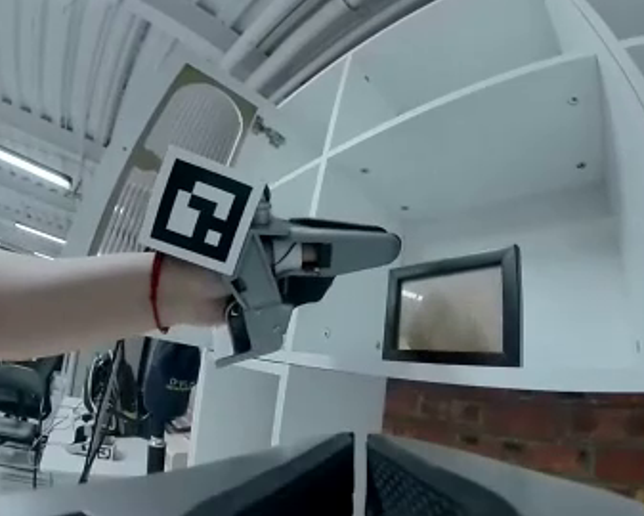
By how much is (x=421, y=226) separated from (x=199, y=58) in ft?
2.222

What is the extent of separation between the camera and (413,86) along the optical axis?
604 mm

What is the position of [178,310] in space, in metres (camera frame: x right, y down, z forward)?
(-0.101, 0.035, 0.194)

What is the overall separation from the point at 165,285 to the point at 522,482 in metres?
0.212

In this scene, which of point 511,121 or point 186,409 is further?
point 186,409

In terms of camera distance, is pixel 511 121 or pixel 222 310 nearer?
pixel 222 310

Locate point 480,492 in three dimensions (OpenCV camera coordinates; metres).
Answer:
(0.040, 0.061, 0.053)

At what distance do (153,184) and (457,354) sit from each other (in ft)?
1.976

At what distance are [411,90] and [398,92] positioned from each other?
0.032m

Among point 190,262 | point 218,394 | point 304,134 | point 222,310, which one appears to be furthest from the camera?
point 304,134

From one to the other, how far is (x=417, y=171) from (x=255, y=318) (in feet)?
1.173

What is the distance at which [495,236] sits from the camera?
443mm

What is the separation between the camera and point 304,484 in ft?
0.233

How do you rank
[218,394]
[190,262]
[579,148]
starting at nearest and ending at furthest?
[190,262] → [579,148] → [218,394]

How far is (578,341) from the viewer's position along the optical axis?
11.61 inches

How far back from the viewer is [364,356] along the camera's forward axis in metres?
0.447

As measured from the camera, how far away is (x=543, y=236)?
38.2cm

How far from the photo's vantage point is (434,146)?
0.387 metres

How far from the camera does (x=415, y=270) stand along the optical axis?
1.027 ft

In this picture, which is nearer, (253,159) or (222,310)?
(222,310)

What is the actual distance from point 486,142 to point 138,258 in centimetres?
41.8

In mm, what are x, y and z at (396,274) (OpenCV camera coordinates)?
(88, 18, 333)

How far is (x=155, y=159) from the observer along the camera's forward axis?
0.556 m
